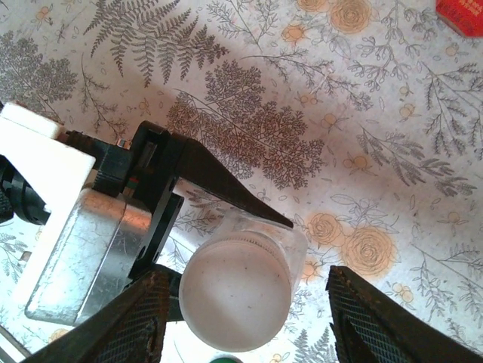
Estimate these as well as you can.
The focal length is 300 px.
The distance separating the white cap at pixel x=235, y=290 from the fingertips is 0.8 centimetres.
